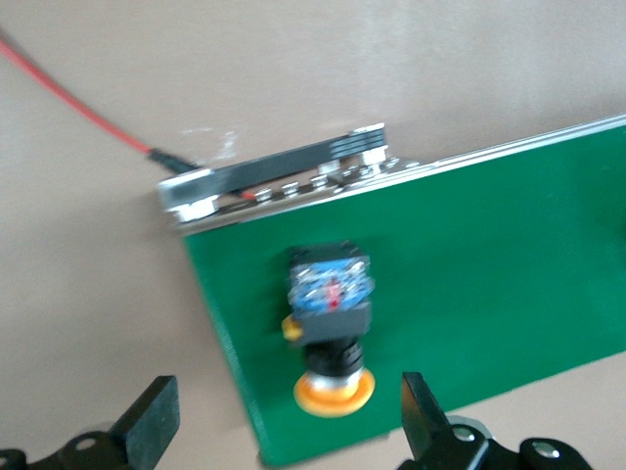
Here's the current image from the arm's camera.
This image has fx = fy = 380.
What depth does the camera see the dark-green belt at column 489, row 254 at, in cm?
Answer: 20.9
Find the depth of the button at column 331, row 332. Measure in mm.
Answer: 179
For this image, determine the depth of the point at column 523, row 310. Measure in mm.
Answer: 223
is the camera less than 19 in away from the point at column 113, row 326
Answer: yep
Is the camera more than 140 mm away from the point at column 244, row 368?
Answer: yep
